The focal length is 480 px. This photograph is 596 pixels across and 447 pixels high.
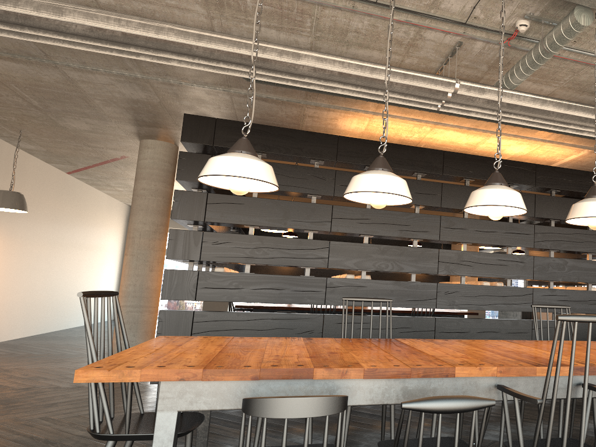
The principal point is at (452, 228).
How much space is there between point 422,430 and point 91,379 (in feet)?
3.60

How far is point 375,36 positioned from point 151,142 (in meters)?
4.85

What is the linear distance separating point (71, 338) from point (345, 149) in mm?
7121

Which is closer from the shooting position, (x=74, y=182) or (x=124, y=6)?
(x=124, y=6)

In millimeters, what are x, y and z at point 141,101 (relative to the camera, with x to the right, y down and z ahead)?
(-3543, -1445, 5518)

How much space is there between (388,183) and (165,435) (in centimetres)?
136

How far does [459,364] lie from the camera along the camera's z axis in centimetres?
207

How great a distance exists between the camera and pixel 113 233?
1242cm

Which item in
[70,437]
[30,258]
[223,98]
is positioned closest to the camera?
[70,437]

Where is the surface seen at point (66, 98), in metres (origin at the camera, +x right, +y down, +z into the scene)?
(-4.40, -1.48, 5.53)

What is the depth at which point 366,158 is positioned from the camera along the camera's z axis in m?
5.36

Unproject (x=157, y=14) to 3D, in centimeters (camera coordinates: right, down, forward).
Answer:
(-225, -163, 370)

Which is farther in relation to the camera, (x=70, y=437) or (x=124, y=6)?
(x=124, y=6)

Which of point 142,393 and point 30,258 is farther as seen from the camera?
point 30,258

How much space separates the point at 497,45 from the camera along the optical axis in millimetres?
3930

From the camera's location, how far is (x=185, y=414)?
90.3 inches

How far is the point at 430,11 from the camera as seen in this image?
138 inches

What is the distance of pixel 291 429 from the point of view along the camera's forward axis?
3724 mm

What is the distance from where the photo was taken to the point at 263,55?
3435 millimetres

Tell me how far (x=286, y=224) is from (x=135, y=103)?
2.45 meters

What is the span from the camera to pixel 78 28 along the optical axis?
3223 millimetres

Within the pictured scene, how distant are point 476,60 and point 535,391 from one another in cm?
301

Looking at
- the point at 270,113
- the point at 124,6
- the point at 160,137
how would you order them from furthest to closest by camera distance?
the point at 160,137, the point at 270,113, the point at 124,6
